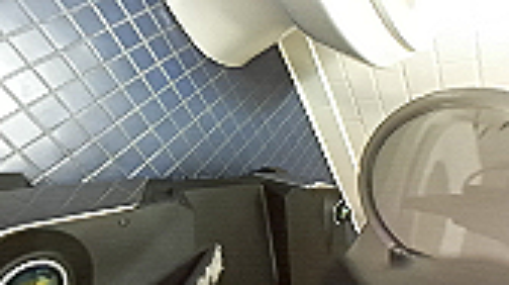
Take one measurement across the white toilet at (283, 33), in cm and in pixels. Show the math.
True size ~ 48.3 cm
Endpoints: (186, 33), (428, 33)
Apparent size = 428 - 186 = 242 px
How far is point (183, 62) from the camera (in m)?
0.63
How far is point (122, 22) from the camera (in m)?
0.53
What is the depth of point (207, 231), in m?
0.42
